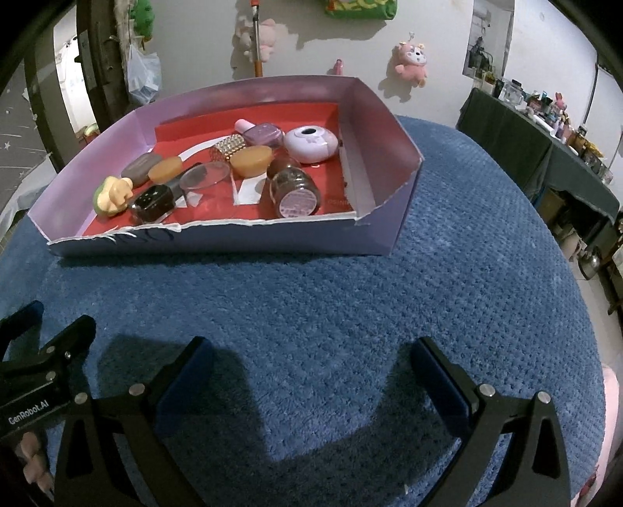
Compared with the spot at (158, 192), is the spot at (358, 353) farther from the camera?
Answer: No.
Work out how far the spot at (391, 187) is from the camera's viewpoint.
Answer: The camera depth at the spot at (391, 187) is 137 millimeters.
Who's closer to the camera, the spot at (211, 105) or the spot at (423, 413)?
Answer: Depth-wise, of the spot at (211, 105) and the spot at (423, 413), the nearer is the spot at (423, 413).
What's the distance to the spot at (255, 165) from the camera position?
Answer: The camera is separated from the spot at (255, 165) by 181 millimeters.
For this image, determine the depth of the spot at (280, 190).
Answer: The distance between the lens and the spot at (280, 190) is 141 millimeters.
